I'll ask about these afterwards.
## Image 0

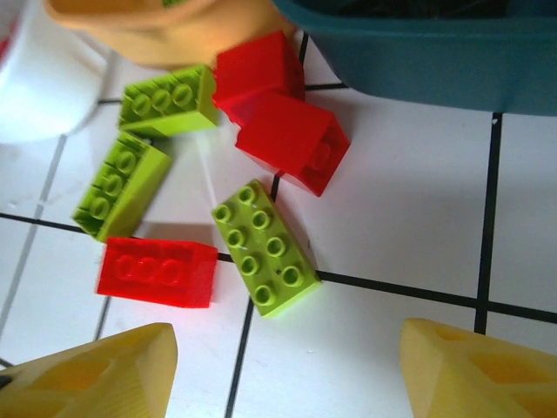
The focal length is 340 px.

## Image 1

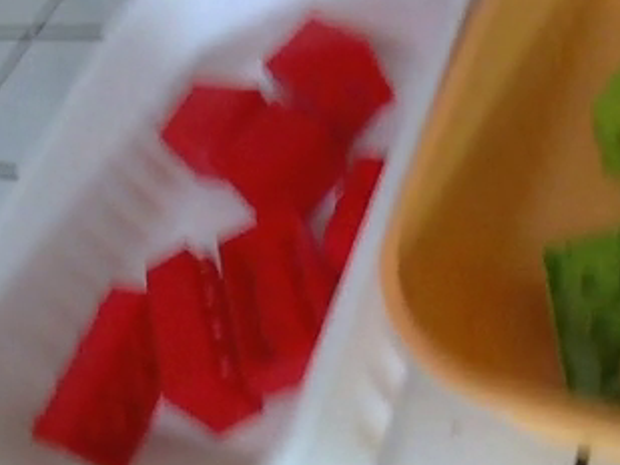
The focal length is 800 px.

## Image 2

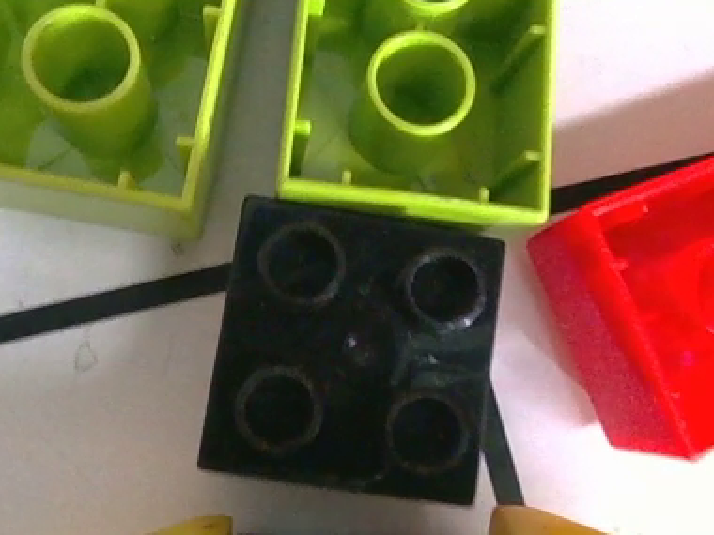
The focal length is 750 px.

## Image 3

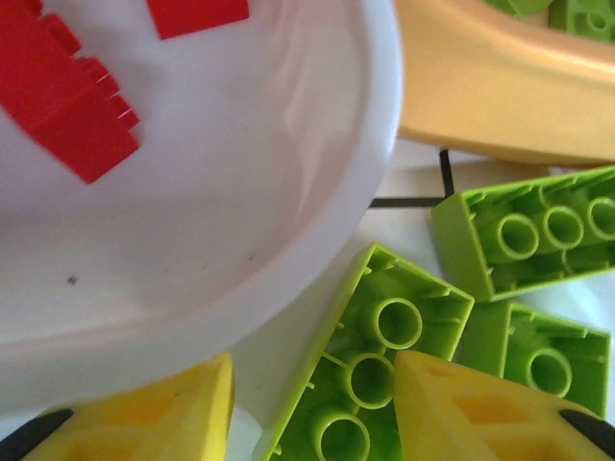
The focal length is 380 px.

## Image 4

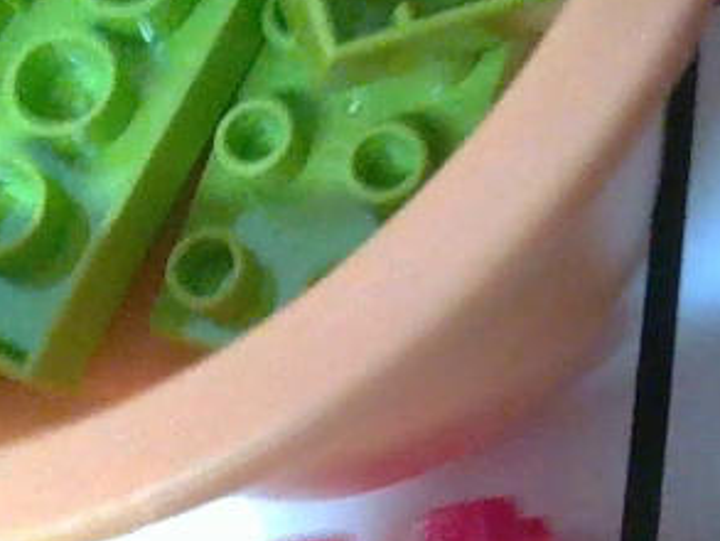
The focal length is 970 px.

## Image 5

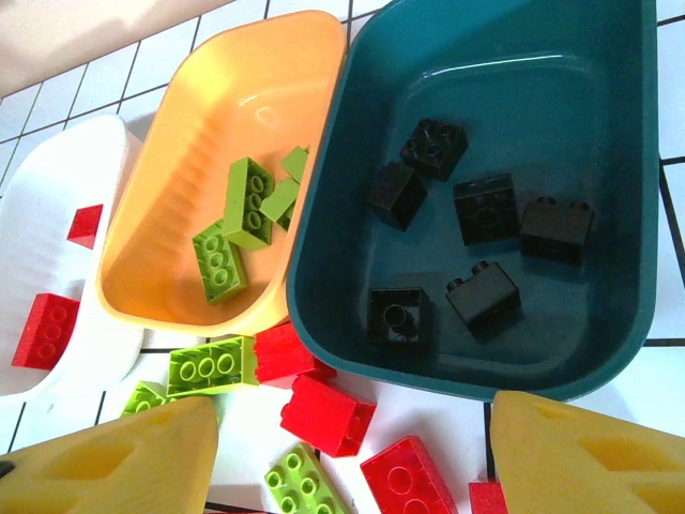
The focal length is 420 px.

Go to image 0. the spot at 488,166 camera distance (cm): 14.4
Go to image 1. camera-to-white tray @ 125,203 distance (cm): 34.4
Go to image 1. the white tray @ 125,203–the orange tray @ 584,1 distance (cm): 20.0
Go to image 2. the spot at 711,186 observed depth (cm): 9.2
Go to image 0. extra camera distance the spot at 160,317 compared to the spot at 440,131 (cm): 3.8
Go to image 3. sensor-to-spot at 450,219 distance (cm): 11.5
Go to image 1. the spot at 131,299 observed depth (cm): 29.2
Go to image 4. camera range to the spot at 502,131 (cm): 6.5
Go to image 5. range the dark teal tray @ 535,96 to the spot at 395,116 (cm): 9.5
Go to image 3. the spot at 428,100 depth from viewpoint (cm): 10.0
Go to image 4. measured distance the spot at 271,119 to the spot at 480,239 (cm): 5.7
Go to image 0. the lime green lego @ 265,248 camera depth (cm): 16.1
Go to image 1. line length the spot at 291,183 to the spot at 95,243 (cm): 8.9
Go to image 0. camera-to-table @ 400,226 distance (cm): 15.2
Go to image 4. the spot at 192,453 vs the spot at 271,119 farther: spot at 271,119
